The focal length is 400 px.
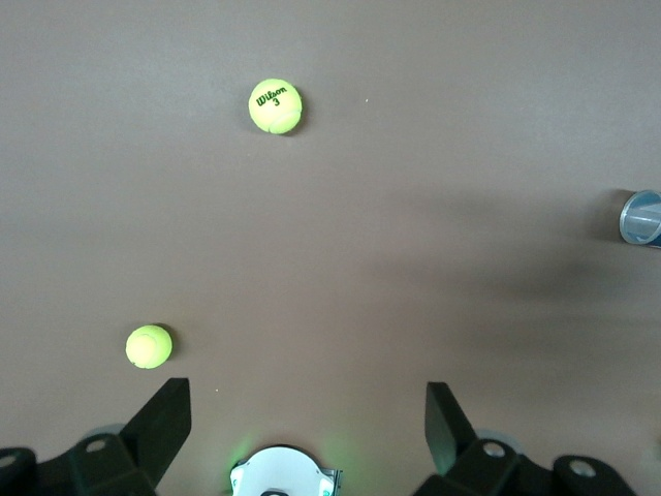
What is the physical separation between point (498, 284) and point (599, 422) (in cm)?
32.2

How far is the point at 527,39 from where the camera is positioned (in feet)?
1.712

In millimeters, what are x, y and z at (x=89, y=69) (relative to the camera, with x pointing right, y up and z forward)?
(-339, 253, 549)

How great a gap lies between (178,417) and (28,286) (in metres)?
0.668

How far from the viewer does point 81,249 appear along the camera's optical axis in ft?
2.046

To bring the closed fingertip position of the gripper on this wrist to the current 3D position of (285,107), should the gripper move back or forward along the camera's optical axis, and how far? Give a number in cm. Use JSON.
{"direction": "forward", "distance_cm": 34.0}

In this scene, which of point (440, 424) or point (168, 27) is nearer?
point (440, 424)

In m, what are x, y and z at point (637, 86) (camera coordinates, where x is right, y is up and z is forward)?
(0.409, 0.223, 0.534)

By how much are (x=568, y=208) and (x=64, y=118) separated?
0.741 metres

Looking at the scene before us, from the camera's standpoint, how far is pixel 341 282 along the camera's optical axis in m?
0.625

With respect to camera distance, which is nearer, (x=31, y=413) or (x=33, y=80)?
(x=33, y=80)

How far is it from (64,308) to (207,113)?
0.402 metres

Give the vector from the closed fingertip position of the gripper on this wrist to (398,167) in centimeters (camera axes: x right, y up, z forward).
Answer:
(10.3, 18.3, 41.0)

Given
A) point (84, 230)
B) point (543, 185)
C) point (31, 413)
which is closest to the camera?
point (543, 185)

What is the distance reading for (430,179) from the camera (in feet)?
1.893

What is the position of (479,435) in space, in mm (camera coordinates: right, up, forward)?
(256, -321, 696)

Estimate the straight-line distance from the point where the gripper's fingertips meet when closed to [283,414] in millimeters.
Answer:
583

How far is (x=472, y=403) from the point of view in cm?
67.9

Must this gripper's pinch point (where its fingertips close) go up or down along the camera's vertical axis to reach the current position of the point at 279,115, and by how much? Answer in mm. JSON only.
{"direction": "up", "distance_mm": 236}

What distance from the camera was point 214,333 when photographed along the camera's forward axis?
65.8 cm

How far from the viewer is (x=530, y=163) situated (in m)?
0.566

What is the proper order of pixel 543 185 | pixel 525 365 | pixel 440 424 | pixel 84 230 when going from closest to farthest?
pixel 440 424, pixel 543 185, pixel 84 230, pixel 525 365

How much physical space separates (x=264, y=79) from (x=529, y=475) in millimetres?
553

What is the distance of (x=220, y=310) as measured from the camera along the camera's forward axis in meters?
0.646

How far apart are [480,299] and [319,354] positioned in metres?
0.274

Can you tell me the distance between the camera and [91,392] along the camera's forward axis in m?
0.698
